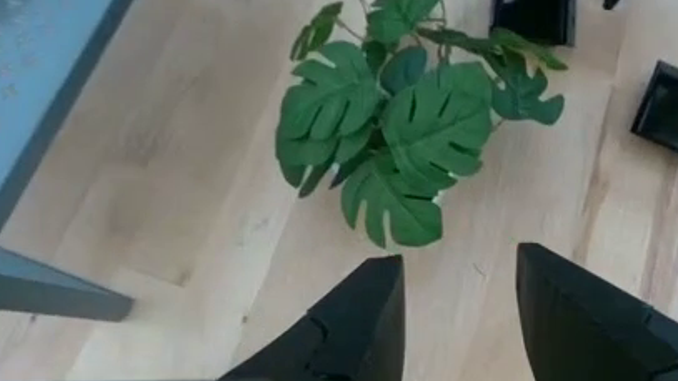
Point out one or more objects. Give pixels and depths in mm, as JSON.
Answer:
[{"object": "sprig", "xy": [402, 113], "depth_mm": 240}, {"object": "square plate", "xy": [532, 5], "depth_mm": 386}]

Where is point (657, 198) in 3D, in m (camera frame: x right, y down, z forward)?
(0.216, 0.006, 0.342)

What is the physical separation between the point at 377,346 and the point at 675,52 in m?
0.405

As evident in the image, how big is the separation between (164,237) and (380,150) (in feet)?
0.628

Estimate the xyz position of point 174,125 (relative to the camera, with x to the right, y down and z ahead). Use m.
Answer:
(-0.117, -0.047, 0.402)

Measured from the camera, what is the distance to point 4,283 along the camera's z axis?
254mm

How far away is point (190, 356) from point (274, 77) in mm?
199

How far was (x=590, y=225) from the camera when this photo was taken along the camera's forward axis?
0.343 meters

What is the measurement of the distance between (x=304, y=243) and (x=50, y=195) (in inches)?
7.12

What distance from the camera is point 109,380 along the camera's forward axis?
0.357 meters

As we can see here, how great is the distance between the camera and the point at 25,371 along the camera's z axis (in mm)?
366

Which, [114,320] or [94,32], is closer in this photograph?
[94,32]

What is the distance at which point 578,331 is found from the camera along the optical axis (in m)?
0.073

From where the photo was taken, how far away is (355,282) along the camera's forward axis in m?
0.088

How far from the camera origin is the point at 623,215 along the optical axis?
342 millimetres

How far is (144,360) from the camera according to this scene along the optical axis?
0.358m

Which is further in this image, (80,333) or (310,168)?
(80,333)

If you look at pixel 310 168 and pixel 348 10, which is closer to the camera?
pixel 310 168
